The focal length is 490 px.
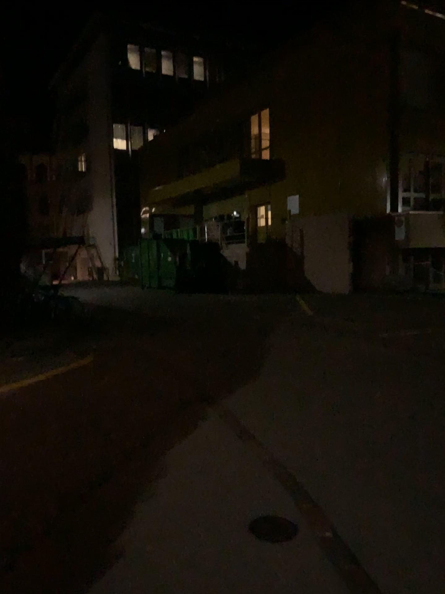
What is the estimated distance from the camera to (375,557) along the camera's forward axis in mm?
2453

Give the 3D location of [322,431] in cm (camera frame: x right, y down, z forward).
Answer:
(85, 119, 417)

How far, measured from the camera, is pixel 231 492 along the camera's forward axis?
3.12 meters

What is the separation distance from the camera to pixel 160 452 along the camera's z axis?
373cm

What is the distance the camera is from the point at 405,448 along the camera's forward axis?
3.82m

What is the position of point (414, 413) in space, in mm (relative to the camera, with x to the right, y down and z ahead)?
(1794, 1136, 4594)

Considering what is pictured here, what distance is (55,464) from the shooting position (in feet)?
11.5

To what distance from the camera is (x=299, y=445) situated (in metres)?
3.88

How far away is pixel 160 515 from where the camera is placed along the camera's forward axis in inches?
111

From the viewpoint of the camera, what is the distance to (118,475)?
3.33m

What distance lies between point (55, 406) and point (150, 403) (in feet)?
3.07

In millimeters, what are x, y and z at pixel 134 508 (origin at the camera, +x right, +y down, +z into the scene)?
(-510, 1275, 2902)

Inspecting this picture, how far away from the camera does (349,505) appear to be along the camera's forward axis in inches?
116

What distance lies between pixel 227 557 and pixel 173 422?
201 cm
